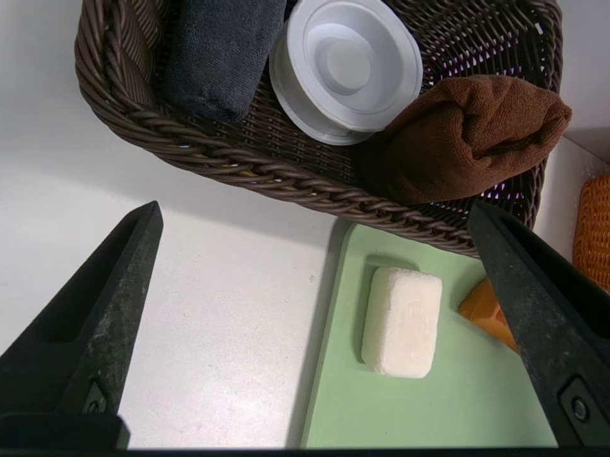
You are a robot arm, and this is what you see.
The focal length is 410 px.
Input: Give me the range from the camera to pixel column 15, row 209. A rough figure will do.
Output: 9 inches
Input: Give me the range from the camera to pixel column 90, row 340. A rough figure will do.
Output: 3 inches
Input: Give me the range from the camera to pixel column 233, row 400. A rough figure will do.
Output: 11 inches
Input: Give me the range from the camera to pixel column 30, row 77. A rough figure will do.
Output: 9 inches
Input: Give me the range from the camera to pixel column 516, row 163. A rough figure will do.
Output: 9 inches
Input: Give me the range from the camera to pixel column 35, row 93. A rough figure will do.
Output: 9 inches
